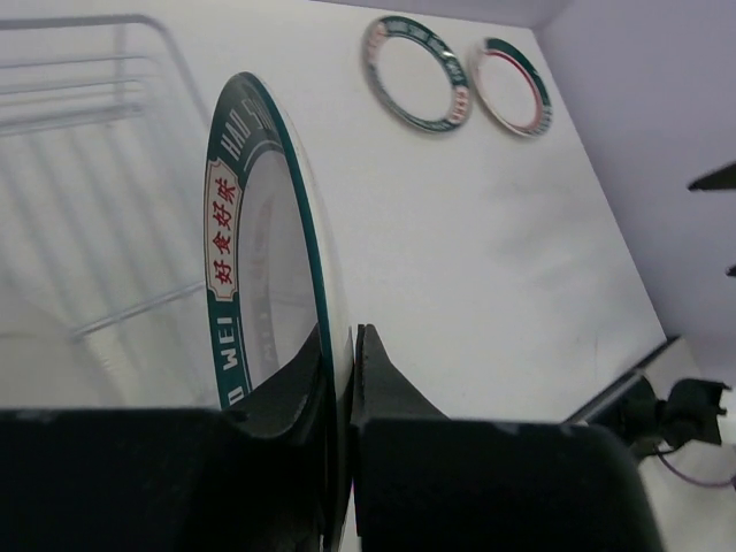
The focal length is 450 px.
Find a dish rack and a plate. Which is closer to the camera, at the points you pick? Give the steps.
Dish rack: at (106, 121), depth: about 44.4 cm
Plate: at (389, 28), depth: about 68.7 cm
Depths: 44.4 < 68.7
Answer: dish rack
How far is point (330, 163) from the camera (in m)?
0.57
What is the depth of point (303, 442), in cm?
5.8
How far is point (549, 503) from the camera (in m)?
0.03
